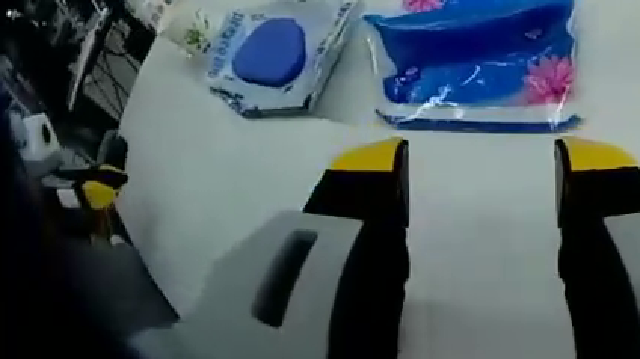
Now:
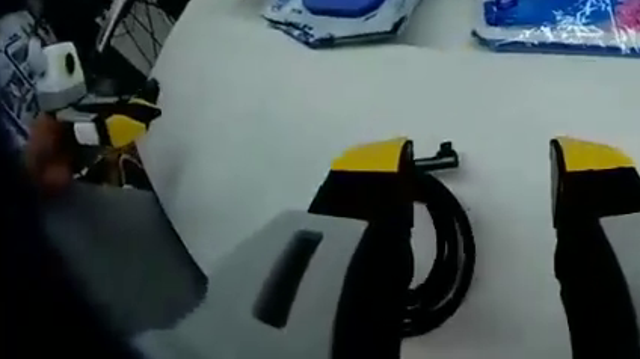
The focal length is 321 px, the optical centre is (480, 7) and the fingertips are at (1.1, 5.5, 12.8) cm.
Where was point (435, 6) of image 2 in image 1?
[346, 77]
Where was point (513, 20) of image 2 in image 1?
[417, 94]
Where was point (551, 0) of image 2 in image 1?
[457, 71]
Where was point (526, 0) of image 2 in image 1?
[429, 73]
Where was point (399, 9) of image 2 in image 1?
[308, 84]
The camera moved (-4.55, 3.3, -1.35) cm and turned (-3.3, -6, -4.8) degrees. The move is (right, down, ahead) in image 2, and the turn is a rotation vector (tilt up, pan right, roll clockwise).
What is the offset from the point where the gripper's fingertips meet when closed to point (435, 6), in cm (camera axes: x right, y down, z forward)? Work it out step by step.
Match in image 1: (346, 77)
Lens distortion: too large to triangulate
Depth by eye ~ 25.3 cm
Right of the camera = (x - centre x) * depth / focal length = (435 - 480) * 25.3 / 321 = -3.5 cm
Down from the camera = (y - centre y) * depth / focal length = (6 - 7) * 25.3 / 321 = -0.1 cm
Offset = (right, down, depth) - fingertips = (-3.5, -0.1, 25.3) - (1.1, 5.5, 12.8) = (-4.6, -5.6, 12.5) cm
Is that point where the fingertips would close? no
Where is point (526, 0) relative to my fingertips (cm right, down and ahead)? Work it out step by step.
Match in image 1: (429, 73)
Lens distortion: small
With the camera's turn undone = (429, 73) rotated by (3.3, 6, 4.8) degrees = (459, 50)
Shift in x = 459 - 526 = -67 px
Pixels from centre = 459 - 480 = -21 px
Depth = (focal length * move right - pixels from centre * move ahead) / shift = (321 * (-4.55) - (-21) * (-1.35)) / (-67) = (-1460.55 - 28.35) / (-67) = -1488.9 / (-67) = 22.2 cm
Right of the camera = (x - centre x) * depth / focal length = (526 - 480) * 22.2 / 321 = 3.2 cm
Down from the camera = (y - centre y) * depth / focal length = (0 - 7) * 22.2 / 321 = -0.5 cm
Offset = (right, down, depth) - fingertips = (3.2, -0.5, 22.2) - (1.1, 5.5, 12.8) = (2.1, -6.0, 9.4) cm
Is that point where the fingertips would close? no
